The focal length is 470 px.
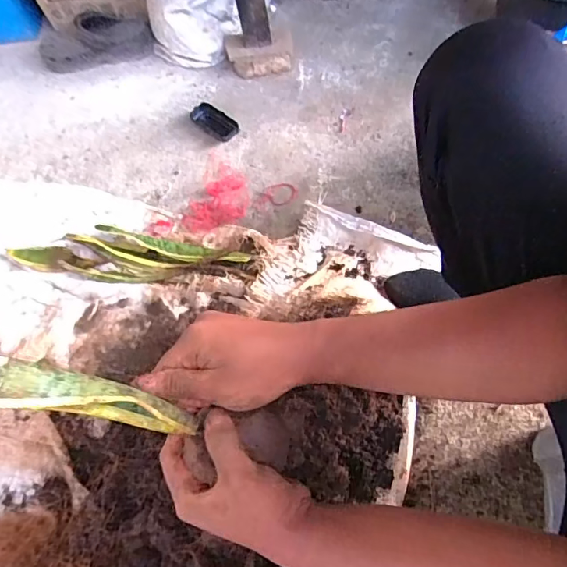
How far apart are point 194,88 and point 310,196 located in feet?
1.239

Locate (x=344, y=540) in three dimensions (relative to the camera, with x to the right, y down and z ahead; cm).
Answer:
(4.7, 19.1, 34.9)

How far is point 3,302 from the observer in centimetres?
89.0

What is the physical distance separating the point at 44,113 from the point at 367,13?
74.2cm

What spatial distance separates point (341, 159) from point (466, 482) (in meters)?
0.604

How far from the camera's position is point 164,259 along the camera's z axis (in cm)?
86.3

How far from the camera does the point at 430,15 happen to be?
104.2cm

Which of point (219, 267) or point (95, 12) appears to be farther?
point (95, 12)

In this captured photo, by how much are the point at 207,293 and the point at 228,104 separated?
16.82 inches

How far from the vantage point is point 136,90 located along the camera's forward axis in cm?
106.9

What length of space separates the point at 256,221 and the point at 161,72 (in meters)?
0.453

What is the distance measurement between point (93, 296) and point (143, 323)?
0.344 feet

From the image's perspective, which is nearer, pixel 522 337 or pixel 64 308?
pixel 522 337

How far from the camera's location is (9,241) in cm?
93.8

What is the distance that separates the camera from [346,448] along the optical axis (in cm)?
67.5

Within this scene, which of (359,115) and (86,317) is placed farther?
(359,115)

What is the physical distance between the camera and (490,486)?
0.639 meters

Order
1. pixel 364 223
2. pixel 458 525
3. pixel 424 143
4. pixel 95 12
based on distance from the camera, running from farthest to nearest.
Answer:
pixel 95 12 > pixel 364 223 > pixel 424 143 > pixel 458 525

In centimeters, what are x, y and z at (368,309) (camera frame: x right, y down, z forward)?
(14.1, 4.1, 74.9)

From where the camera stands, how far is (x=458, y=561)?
12.53 inches

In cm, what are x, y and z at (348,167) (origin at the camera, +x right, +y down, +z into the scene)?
(12.9, -22.5, 89.2)

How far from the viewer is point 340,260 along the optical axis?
80.4cm

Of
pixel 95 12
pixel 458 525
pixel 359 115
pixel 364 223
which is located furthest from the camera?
pixel 95 12
